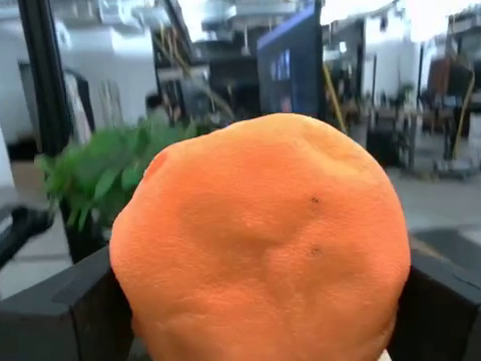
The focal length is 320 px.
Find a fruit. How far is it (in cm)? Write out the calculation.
Pixel: (263, 236)
Endpoints: (111, 237), (408, 237)
Apparent size = 408 - 111 = 297 px
Actual size ≈ 6.8 cm
Distance = focal length * actual size / apparent size = 320 * 6.8 / 297 = 7.3 cm
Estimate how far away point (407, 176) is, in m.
4.47
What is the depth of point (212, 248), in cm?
6.9
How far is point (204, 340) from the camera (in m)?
0.07
